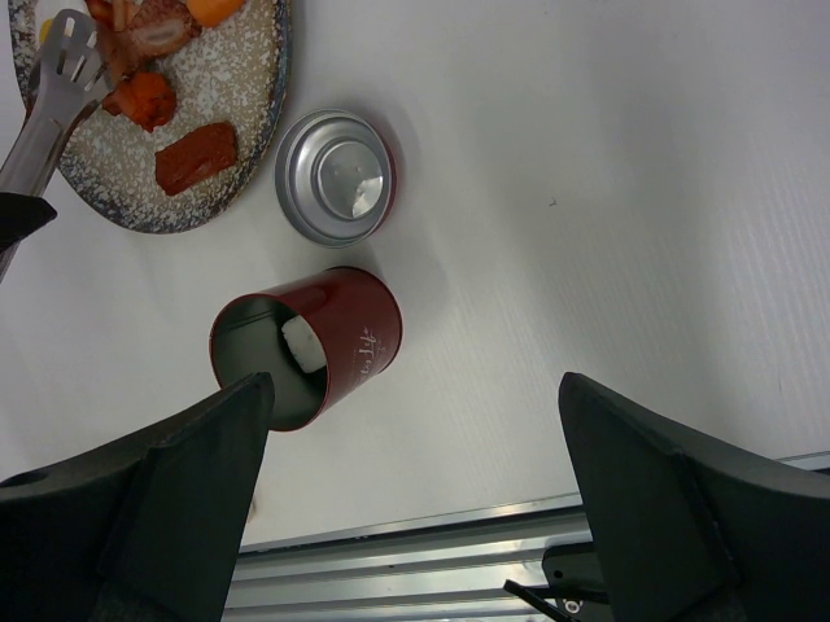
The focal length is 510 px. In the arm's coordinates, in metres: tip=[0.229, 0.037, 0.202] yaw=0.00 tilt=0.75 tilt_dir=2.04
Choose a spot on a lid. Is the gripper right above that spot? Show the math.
Lid: pixel (335, 171)
Spot straight below the gripper: (536, 286)
Offset right in the picture ≈ -0.141 m
Offset up in the picture ≈ 0.074 m
Picture right, in the arm's axes = (cos(yaw), sin(yaw)) = (cos(0.00), sin(0.00)) = (1.000, 0.000)
Picture up, in the arm's axes = (-sin(yaw), cos(yaw)) = (0.000, 1.000)
Move = offset right × picture right + offset up × picture up = -0.141 × (1.000, 0.000) + 0.074 × (0.000, 1.000) = (-0.141, 0.074) m
New position = tip + move = (0.229, 0.037) + (-0.141, 0.074) = (0.088, 0.111) m
Distance to move = √((-0.141)² + 0.074²) = 0.159 m
Lined up (within 0.02 m)? 0.159 ≥ 0.02, so no
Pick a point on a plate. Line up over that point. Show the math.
Plate: pixel (228, 74)
Spot straight below the gripper: (536, 286)
Offset right in the picture ≈ -0.220 m
Offset up in the picture ≈ 0.144 m
Picture right, in the arm's axes = (cos(yaw), sin(yaw)) = (cos(0.00), sin(0.00)) = (1.000, 0.000)
Picture up, in the arm's axes = (-sin(yaw), cos(yaw)) = (0.000, 1.000)
Move = offset right × picture right + offset up × picture up = -0.220 × (1.000, 0.000) + 0.144 × (0.000, 1.000) = (-0.220, 0.144) m
New position = tip + move = (0.229, 0.037) + (-0.220, 0.144) = (0.009, 0.181) m
Distance to move = √((-0.220)² + 0.144²) = 0.263 m
Lined up before the move (within 0.02 m)? 0.263 ≥ 0.02, so no
